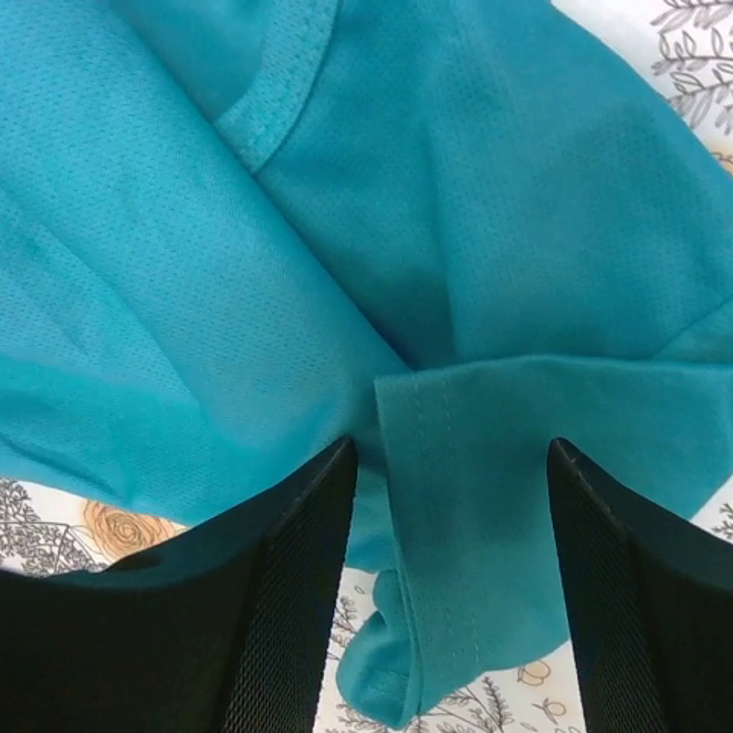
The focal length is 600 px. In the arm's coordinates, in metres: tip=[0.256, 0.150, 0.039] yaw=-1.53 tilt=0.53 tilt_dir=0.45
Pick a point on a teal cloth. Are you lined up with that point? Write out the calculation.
Teal cloth: pixel (274, 228)
Spot straight below the gripper: (451, 447)
Offset right in the picture ≈ -0.041 m
Offset up in the picture ≈ 0.054 m
Picture right, in the arm's axes = (cos(yaw), sin(yaw)) = (cos(-1.53), sin(-1.53)) = (0.041, -0.999)
Picture up, in the arm's axes = (-sin(yaw), cos(yaw)) = (0.999, 0.041)
Move = offset right × picture right + offset up × picture up = -0.041 × (0.041, -0.999) + 0.054 × (0.999, 0.041) = (0.052, 0.043) m
Goal = tip + move = (0.256, 0.150) + (0.052, 0.043) = (0.308, 0.193) m
Distance to move = √(0.052² + 0.043²) = 0.067 m
Lined up (within 0.02 m)? 0.067 ≥ 0.02, so no
